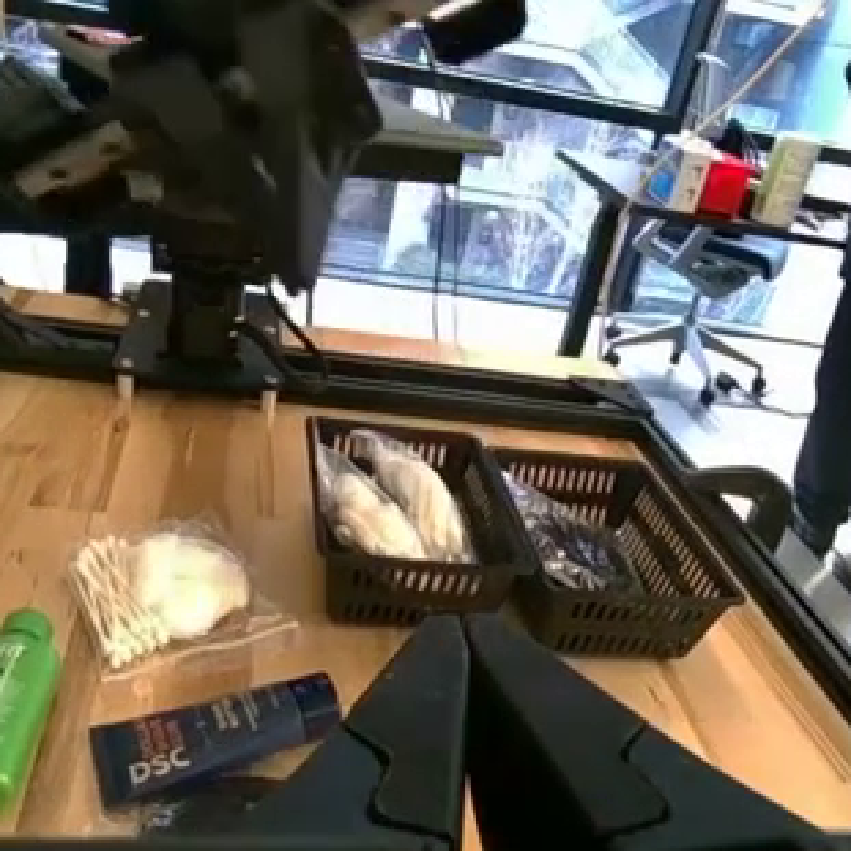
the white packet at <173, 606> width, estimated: 8 centimeters
